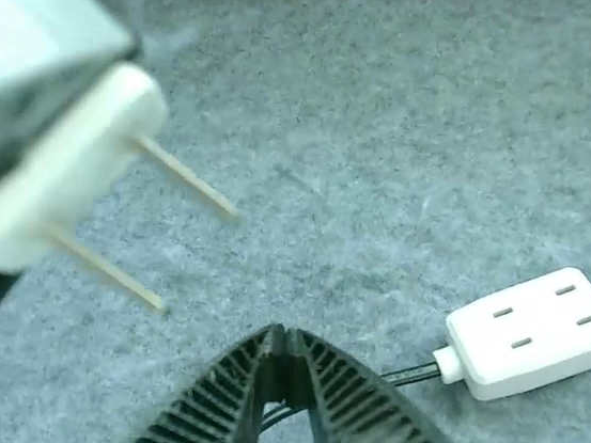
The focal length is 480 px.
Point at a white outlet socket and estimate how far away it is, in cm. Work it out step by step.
Pixel: (534, 331)
Opposite edges: (510, 287), (544, 385)
Size in pixels = sqrt((544 - 510)^2 + (385 - 287)^2) = 104 px
Physical size ≈ 3.3 cm
Distance = focal length * physical size / size in pixels = 480 * 3.3 / 104 = 15.2 cm
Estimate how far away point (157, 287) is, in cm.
22.2
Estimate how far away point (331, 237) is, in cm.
21.2
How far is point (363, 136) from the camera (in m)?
0.24
